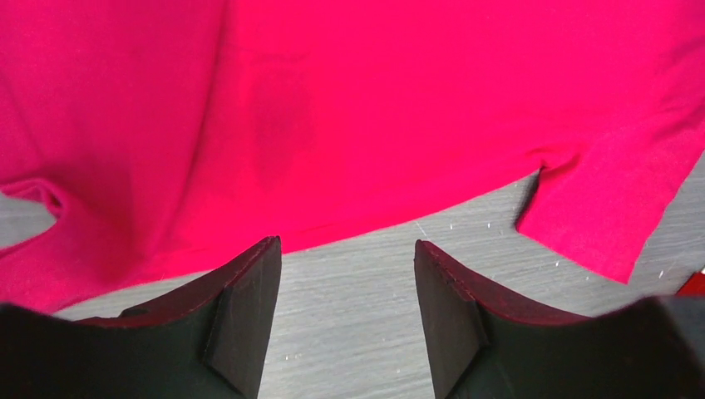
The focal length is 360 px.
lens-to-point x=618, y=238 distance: 13.1 inches
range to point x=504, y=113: 9.7 inches
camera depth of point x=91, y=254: 6.8 inches
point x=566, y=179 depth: 11.1 inches
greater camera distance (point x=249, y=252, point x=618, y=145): point x=618, y=145
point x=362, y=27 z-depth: 7.9 inches
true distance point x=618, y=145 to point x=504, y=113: 4.8 inches
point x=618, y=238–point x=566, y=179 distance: 4.2 inches
